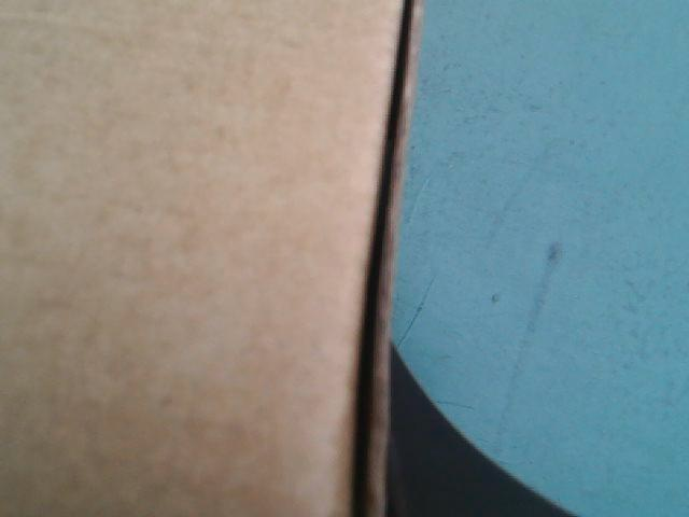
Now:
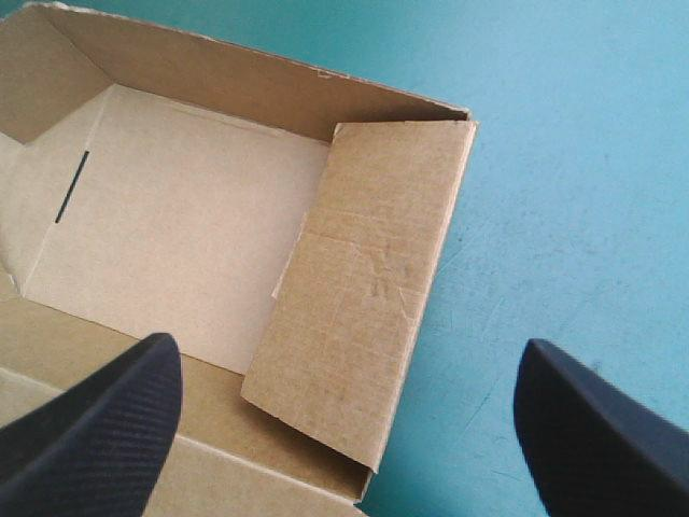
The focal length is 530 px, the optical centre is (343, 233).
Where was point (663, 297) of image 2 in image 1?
[627, 154]
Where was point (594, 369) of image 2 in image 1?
[553, 254]
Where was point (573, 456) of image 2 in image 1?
on the gripper
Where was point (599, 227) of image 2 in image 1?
[541, 75]
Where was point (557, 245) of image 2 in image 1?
[491, 102]
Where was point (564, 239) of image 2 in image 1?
[500, 94]
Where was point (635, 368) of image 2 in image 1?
[602, 246]
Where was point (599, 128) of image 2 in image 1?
out of view
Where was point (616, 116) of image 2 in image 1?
out of view
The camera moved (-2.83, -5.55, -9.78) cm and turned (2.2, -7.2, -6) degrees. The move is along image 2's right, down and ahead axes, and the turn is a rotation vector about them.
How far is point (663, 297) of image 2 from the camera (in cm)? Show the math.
Same point in image 1: (627, 154)
Lens distortion: small
Without the rotation = (627, 154) rotated by (-2.2, 7.2, 6) degrees = (724, 205)
Disparity in y = 205 - 297 = -92 px
Pixels from centre = 205 - 233 = -28 px
Depth = (focal length * move down - pixels from centre * move ahead) / disparity = (530 * (-5.55) - (-28) * (-9.78)) / (-92) = (-2941.5 - 273.84) / (-92) = -3215.34 / (-92) = 34.9 cm
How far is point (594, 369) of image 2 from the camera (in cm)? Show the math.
Same point in image 1: (553, 254)
Lens distortion: small
Without the rotation = (553, 254) rotated by (-2.2, 7.2, 6) degrees = (630, 303)
Disparity in y = 303 - 369 = -66 px
Pixels from centre = 303 - 233 = 70 px
Depth = (focal length * move down - pixels from centre * move ahead) / disparity = (530 * (-5.55) - 70 * (-9.78)) / (-66) = (-2941.5 - (-684.6)) / (-66) = -2256.9 / (-66) = 34.2 cm
